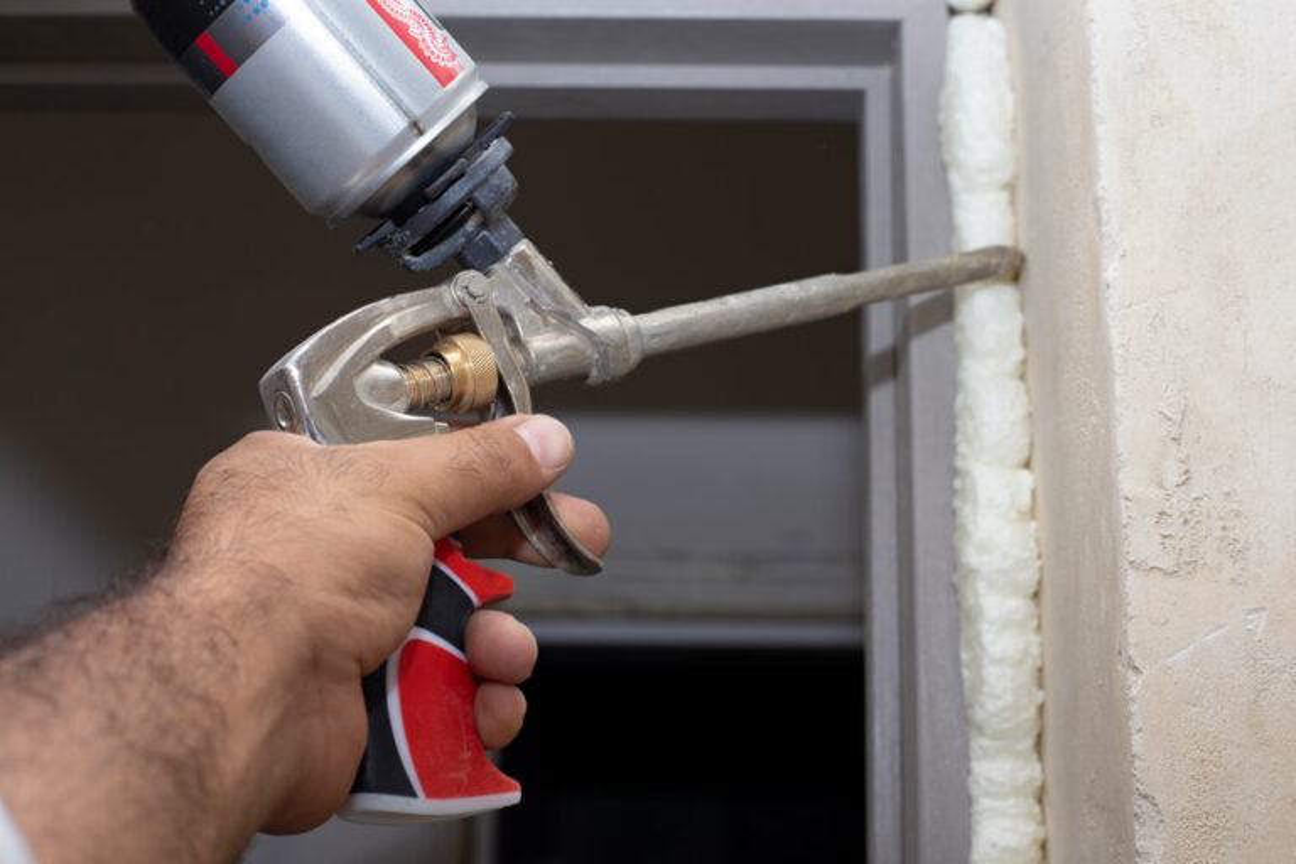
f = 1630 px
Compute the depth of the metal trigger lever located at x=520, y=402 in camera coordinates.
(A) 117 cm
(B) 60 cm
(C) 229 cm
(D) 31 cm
B
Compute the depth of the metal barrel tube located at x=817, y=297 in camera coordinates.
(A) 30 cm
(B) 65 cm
B
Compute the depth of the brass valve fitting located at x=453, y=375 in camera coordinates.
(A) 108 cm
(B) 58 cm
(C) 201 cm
B
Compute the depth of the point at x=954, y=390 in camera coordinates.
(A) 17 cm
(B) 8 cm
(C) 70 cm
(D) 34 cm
C
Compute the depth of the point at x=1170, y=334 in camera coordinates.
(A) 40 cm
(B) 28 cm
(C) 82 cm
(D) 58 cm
D
